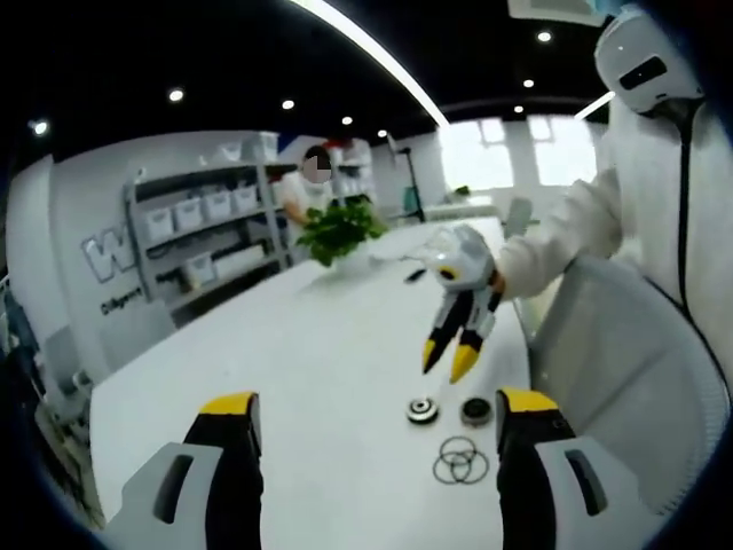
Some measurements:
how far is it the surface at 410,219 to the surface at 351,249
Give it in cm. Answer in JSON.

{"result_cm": 146.3}

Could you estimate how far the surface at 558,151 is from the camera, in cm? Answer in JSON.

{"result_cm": 340.5}

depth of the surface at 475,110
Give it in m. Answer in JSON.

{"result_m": 3.947}

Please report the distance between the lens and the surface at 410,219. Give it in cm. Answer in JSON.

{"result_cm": 222.3}

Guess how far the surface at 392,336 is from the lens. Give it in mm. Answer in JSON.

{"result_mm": 507}

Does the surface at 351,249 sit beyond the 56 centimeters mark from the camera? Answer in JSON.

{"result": true}

